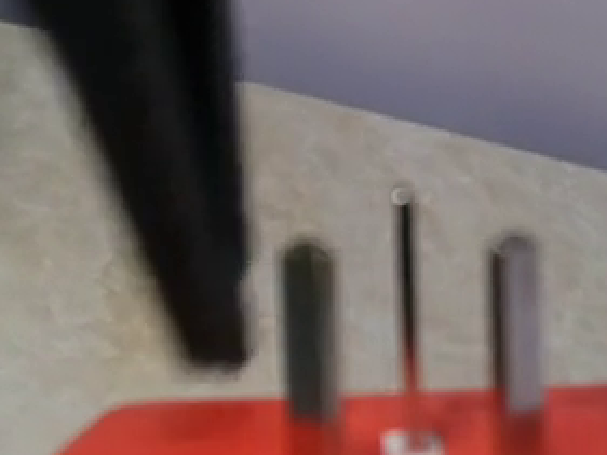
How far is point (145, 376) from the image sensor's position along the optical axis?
53.0 cm

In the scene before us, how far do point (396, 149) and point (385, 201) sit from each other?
5.5 centimetres

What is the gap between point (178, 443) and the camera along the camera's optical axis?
3.43 inches

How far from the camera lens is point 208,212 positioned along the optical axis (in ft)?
0.368

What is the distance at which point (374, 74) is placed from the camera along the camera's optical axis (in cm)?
78.6

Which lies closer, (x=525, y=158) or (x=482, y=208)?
(x=482, y=208)

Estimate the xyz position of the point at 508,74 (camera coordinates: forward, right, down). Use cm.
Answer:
(79.0, 15.0, -11.2)

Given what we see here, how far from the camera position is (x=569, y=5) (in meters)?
0.750

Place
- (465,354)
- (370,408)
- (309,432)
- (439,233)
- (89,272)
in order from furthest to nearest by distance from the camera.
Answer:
1. (439,233)
2. (465,354)
3. (89,272)
4. (370,408)
5. (309,432)

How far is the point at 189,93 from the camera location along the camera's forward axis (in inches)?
4.67

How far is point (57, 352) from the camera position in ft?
1.713

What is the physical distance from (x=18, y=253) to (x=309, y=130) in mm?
227

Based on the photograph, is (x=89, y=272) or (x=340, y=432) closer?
(x=340, y=432)

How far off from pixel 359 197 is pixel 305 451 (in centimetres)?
60.9

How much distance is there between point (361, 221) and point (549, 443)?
58.4 cm

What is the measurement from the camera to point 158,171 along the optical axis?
104 mm

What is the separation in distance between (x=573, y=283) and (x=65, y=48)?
621mm

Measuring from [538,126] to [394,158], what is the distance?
0.162 meters

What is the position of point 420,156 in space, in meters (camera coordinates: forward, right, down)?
(0.733, 0.078, -0.048)

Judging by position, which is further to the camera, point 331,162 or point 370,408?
point 331,162

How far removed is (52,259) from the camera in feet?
1.846

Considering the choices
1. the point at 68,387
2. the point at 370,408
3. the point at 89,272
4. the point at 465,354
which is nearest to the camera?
the point at 370,408

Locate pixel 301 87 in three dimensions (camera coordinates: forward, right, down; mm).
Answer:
(791, -2, -101)
